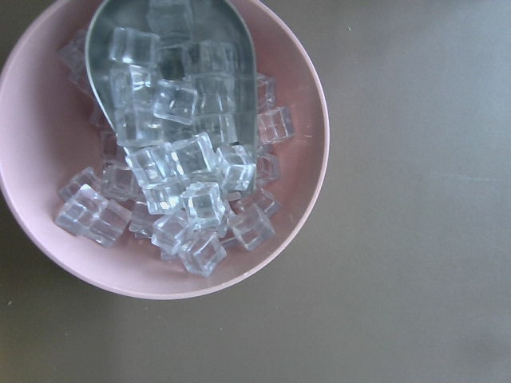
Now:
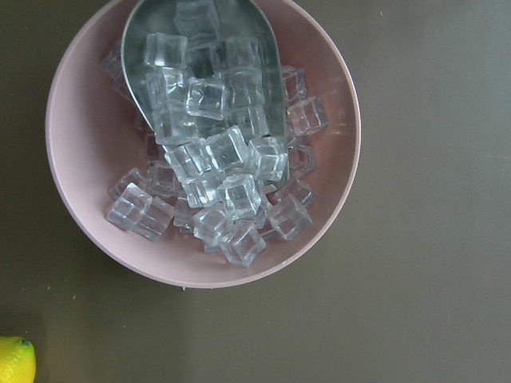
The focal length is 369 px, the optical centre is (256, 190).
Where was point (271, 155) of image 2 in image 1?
[240, 166]
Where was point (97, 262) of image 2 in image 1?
[39, 266]
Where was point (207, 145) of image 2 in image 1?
[173, 151]
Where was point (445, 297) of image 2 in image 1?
[391, 306]
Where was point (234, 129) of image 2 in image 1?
[203, 136]
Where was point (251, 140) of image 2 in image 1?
[219, 148]
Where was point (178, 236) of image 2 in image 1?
[133, 242]
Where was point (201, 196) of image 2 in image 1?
[162, 202]
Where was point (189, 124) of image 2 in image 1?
[154, 126]
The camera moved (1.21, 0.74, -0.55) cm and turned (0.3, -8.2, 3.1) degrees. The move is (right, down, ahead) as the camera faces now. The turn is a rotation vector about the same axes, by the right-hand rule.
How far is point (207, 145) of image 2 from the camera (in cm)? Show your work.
Match in image 1: (173, 151)
Lens distortion: small
Without the rotation = (173, 151) rotated by (-0.3, 8.2, -3.1) degrees = (225, 157)
Shift in x = 225 - 207 = 18 px
Pixels from centre = 225 - 256 = -31 px
Depth = (focal length × move right - pixels from centre × move ahead) / shift = (369 × 1.21 - (-31) × (-0.55)) / 18 = (446.49 - 17.05) / 18 = 429.44 / 18 = 23.9 cm
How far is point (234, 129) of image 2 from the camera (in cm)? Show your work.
Match in image 1: (203, 136)
Lens distortion: small
Without the rotation = (203, 136) rotated by (-0.3, 8.2, -3.1) degrees = (253, 140)
Shift in x = 253 - 234 = 19 px
Pixels from centre = 253 - 256 = -3 px
Depth = (focal length × move right - pixels from centre × move ahead) / shift = (369 × 1.21 - (-3) × (-0.55)) / 19 = (446.49 - 1.65) / 19 = 444.84 / 19 = 23.4 cm
